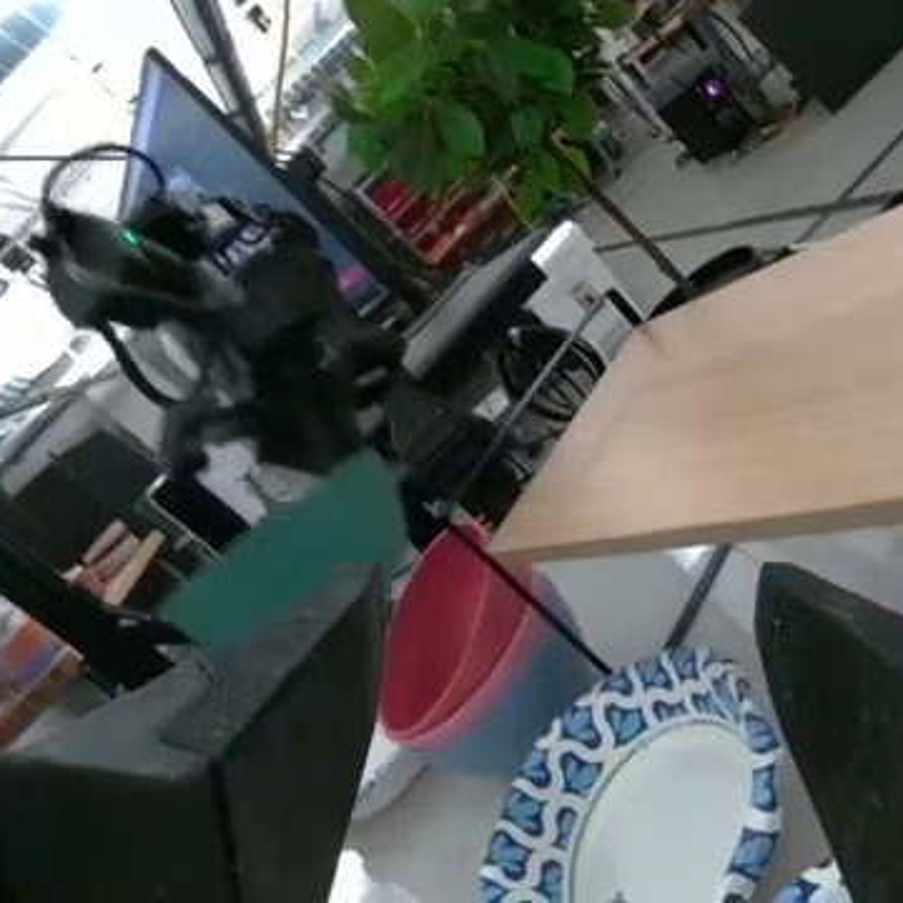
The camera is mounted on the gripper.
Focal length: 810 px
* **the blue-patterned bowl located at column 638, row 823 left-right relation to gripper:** right
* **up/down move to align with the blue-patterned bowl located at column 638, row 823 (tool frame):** down: 28.1 cm
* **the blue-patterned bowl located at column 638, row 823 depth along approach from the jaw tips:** 24.0 cm
